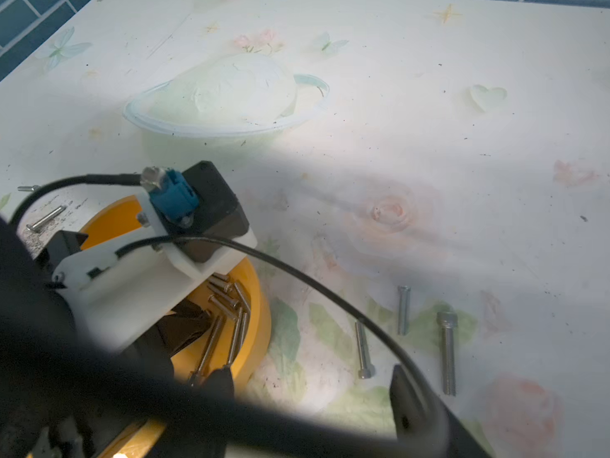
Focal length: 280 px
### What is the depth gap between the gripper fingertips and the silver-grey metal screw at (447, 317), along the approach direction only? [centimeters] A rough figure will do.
9 centimeters.

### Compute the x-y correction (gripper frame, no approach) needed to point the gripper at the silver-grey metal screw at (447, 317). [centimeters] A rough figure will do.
10 centimeters to the right, then 6 centimeters down.

